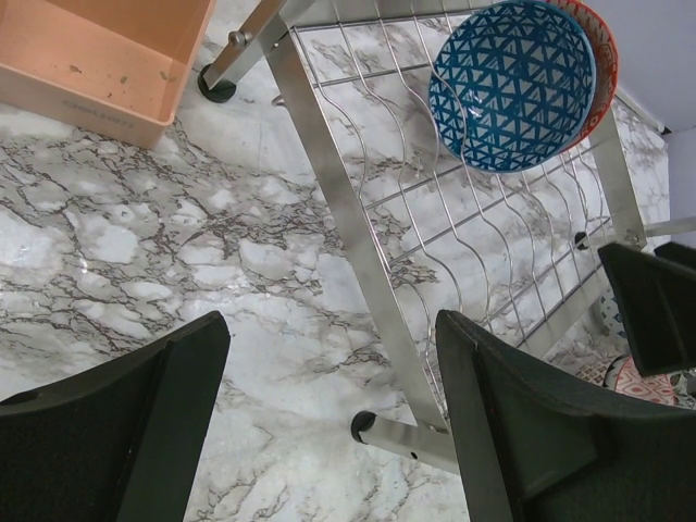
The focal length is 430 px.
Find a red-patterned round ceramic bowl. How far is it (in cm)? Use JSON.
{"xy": [603, 42], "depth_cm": 29.3}
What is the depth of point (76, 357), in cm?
22.1
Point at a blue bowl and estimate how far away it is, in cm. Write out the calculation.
Position in the image: (516, 71)
Endpoints: (433, 114), (593, 57)
Size in pixels = sqrt((593 - 433)^2 + (114 - 57)^2) = 170 px
True size: about 11.5 cm
Distance = focal length * true size / size in pixels = 430 * 11.5 / 170 = 29.1 cm
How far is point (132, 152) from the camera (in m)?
0.245
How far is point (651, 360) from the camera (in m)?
0.233
